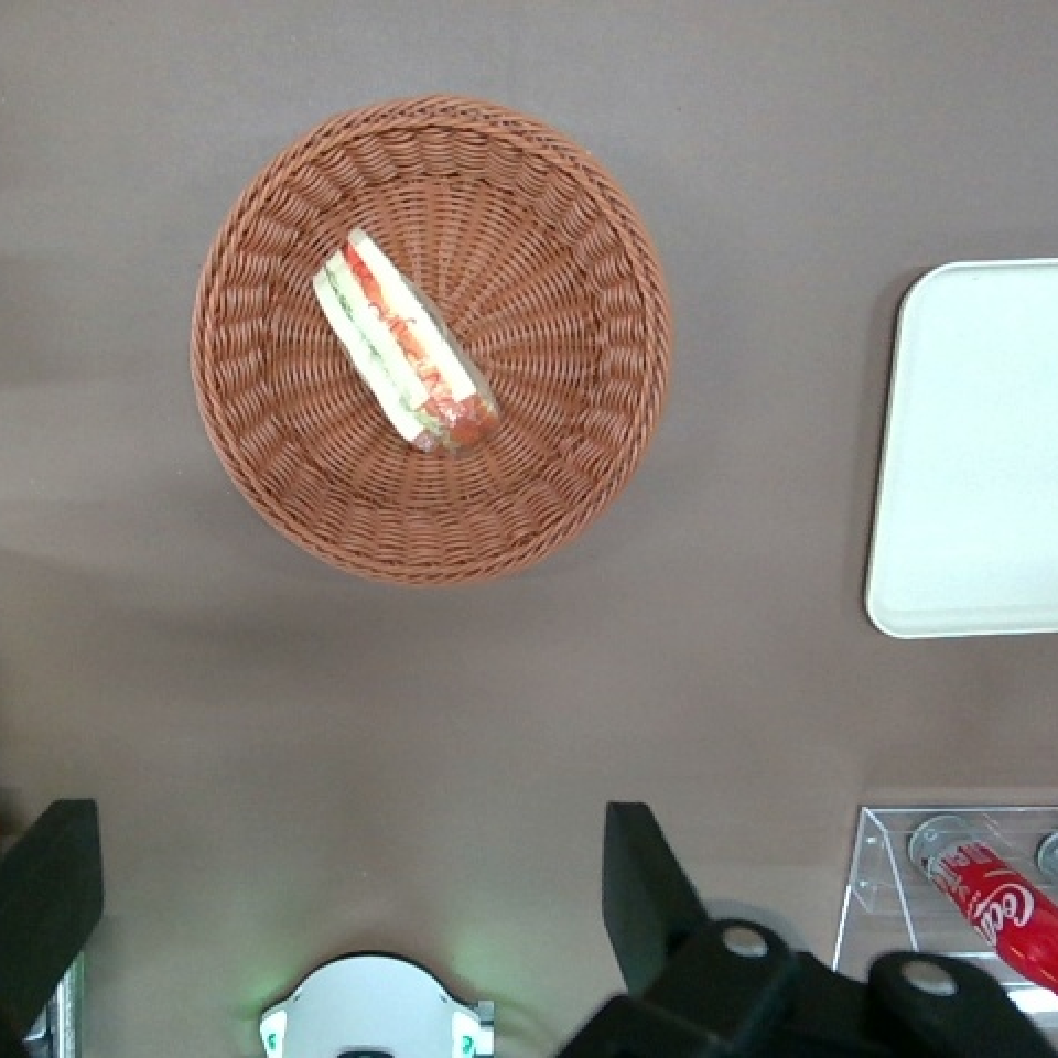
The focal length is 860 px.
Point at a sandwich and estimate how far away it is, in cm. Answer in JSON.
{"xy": [404, 342], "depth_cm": 47.7}
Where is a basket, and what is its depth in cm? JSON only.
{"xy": [263, 441], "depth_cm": 56.2}
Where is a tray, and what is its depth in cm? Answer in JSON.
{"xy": [1015, 441], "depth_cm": 59.5}
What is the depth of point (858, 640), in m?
0.640
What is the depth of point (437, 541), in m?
0.579
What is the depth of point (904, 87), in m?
0.530
